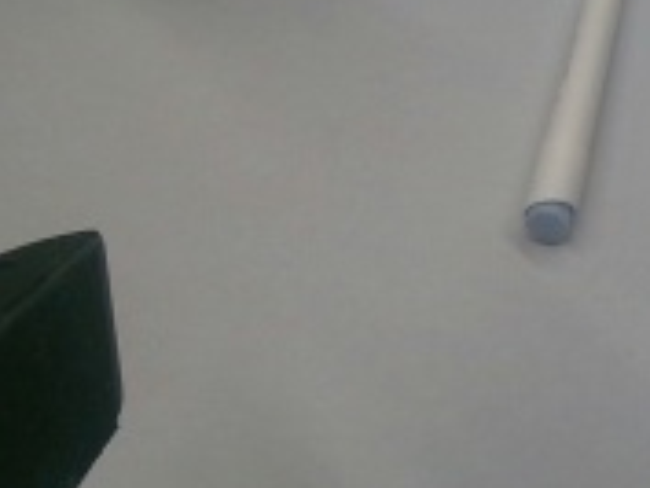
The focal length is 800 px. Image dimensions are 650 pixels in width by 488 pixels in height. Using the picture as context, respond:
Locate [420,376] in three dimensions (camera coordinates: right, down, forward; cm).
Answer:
(2.0, 2.6, 16.0)

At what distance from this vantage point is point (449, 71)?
24.5cm

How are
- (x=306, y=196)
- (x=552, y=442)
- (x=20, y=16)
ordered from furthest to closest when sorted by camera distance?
1. (x=20, y=16)
2. (x=306, y=196)
3. (x=552, y=442)

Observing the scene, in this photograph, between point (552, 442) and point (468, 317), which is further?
point (468, 317)

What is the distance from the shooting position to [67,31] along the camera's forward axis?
0.292m

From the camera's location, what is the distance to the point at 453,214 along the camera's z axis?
0.195 m

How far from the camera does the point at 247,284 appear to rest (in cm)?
18.6

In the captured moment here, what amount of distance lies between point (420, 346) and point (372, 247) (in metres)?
0.033

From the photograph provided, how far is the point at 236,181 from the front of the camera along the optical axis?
0.215 metres

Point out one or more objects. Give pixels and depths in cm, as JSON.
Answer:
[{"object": "pen", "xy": [574, 104], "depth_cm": 20.4}]

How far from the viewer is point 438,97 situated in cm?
23.5

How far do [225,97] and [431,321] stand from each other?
0.112 meters

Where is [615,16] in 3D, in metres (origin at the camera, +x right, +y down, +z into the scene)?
(0.093, -0.073, 0.243)

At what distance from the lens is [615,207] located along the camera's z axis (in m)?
0.190

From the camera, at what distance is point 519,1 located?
0.275m

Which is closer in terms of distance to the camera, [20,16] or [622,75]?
[622,75]

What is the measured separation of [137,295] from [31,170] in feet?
0.214
